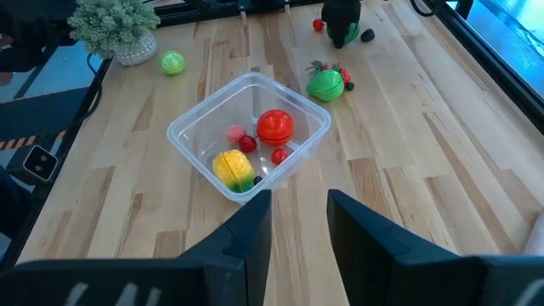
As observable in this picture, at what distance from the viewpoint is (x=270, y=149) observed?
40.9 centimetres

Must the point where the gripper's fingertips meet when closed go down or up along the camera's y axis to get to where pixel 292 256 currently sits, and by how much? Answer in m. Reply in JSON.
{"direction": "down", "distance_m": 0.101}

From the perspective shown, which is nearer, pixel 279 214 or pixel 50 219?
pixel 279 214

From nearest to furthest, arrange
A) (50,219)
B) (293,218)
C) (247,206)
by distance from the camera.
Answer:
(247,206) → (293,218) → (50,219)

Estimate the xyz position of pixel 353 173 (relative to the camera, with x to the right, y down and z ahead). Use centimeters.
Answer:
(10.5, 2.6, 37.2)

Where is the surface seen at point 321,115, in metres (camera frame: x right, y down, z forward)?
(0.060, -0.051, 0.357)

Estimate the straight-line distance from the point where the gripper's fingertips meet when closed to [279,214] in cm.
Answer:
24.9

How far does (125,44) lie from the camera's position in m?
0.546

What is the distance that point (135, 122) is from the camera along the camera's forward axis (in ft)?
1.586

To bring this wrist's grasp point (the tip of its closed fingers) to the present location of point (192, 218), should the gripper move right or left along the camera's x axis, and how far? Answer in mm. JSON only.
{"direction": "left", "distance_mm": 120}

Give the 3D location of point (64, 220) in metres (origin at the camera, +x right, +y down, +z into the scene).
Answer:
(-0.294, 0.092, 0.378)

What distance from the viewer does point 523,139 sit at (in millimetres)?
371

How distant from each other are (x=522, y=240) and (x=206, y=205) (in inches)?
14.77

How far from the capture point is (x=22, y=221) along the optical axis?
15.40 inches

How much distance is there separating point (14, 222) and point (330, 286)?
0.443 meters

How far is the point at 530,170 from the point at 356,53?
1.079ft

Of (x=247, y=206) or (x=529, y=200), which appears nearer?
(x=247, y=206)

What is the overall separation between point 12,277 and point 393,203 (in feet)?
1.181

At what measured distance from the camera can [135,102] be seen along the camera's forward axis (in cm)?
51.8

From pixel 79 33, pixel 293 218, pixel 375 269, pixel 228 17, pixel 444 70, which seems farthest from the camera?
pixel 228 17

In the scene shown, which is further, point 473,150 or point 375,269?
point 473,150

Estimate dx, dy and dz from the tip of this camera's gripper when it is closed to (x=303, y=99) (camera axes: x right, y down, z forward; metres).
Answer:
(0.028, -0.093, 0.267)

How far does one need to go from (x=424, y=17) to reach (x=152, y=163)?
1.994ft

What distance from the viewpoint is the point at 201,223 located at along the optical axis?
1.162 feet

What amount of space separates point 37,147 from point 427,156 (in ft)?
1.864

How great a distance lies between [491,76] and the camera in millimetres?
452

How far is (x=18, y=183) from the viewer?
414 millimetres
